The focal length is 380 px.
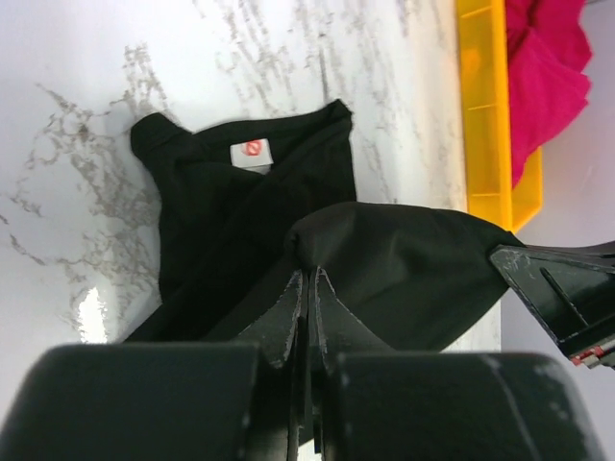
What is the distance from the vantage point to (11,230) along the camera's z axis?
0.502 ft

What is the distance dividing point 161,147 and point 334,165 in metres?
0.144

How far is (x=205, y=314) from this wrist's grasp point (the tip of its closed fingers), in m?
0.095

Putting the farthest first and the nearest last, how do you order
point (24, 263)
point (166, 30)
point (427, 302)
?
point (427, 302) → point (166, 30) → point (24, 263)

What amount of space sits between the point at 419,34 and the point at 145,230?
397 millimetres

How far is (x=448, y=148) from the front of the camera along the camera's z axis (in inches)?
20.04

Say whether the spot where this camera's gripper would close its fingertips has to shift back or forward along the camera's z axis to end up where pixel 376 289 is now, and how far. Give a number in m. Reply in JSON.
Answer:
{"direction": "forward", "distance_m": 0.061}

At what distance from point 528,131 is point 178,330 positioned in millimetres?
589

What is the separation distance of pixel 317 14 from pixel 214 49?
115 millimetres

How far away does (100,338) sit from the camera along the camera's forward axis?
0.589 feet

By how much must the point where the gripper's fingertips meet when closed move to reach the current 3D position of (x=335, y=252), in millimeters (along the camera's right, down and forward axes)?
(13, -9, 30)

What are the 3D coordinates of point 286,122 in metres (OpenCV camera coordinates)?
(-0.019, -0.078, 0.268)

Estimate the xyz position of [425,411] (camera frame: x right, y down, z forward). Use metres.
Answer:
(0.009, 0.015, 0.030)

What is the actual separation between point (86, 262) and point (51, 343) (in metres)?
0.037

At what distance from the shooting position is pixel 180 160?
200 millimetres

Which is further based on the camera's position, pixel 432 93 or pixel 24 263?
pixel 432 93

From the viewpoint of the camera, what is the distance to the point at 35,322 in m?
0.160

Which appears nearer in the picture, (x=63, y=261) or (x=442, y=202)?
(x=63, y=261)

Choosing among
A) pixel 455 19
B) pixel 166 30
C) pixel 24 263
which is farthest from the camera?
pixel 455 19

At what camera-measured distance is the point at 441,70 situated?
487 millimetres

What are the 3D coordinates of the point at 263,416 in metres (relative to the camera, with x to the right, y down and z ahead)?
(-0.006, 0.022, 0.044)

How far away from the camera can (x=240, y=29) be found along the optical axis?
0.240 meters

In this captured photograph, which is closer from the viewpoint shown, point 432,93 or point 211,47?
point 211,47

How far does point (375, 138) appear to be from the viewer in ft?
1.202

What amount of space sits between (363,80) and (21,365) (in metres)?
0.324

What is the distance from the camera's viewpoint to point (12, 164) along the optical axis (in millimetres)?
153

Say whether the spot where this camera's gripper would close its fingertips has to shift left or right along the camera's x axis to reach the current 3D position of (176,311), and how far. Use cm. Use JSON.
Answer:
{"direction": "left", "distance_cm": 7.2}
